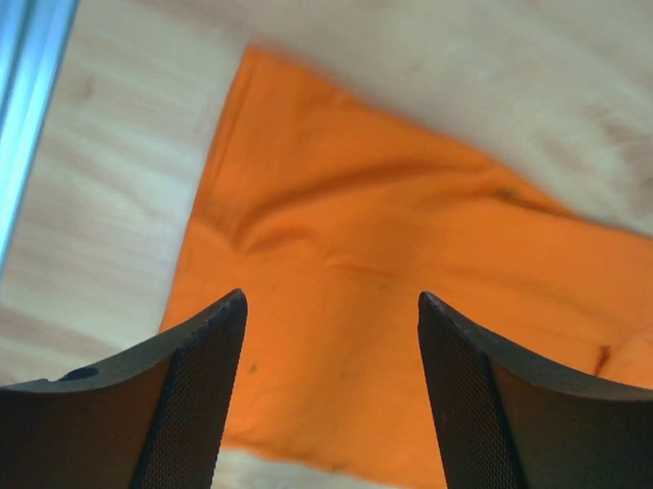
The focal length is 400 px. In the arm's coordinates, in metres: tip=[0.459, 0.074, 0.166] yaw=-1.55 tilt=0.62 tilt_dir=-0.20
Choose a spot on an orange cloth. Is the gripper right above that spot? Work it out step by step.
Orange cloth: at (337, 211)
Spot straight below the gripper: (301, 225)
Offset right in the picture ~ 0.026 m
Offset up in the picture ~ 0.009 m
Picture right, in the arm's axes = (cos(yaw), sin(yaw)) = (cos(-1.55), sin(-1.55)) = (0.021, -1.000)
Picture up, in the arm's axes = (-sin(yaw), cos(yaw)) = (1.000, 0.021)
Move = offset right * picture right + offset up * picture up = 0.026 * (0.021, -1.000) + 0.009 * (1.000, 0.021) = (0.010, -0.026) m
New position = tip + move = (0.459, 0.074) + (0.010, -0.026) = (0.469, 0.048) m
Distance to move = sqrt(0.010**2 + (-0.026)**2) = 0.028 m
Lined up (within 0.02 m)? 0.028 >= 0.02, so no
